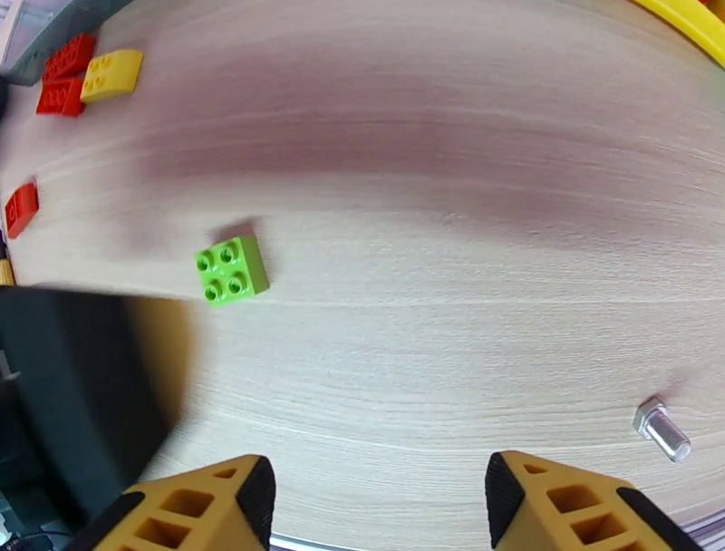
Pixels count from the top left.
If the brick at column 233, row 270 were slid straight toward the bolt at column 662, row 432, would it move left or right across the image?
right
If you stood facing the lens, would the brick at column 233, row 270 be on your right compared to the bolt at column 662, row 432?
yes
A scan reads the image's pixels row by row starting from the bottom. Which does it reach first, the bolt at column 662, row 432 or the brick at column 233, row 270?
the bolt
